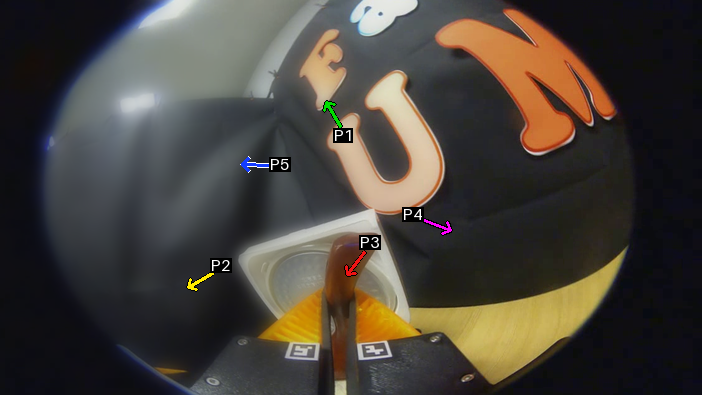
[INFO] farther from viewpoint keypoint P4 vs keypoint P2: keypoint P2
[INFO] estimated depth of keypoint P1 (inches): 19.3
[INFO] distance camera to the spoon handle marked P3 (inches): 4.1
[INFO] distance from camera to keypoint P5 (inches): 27.8
